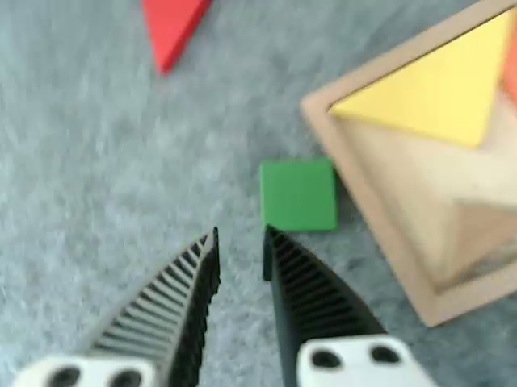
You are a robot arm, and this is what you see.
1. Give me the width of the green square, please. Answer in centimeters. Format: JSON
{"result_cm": 3.5}
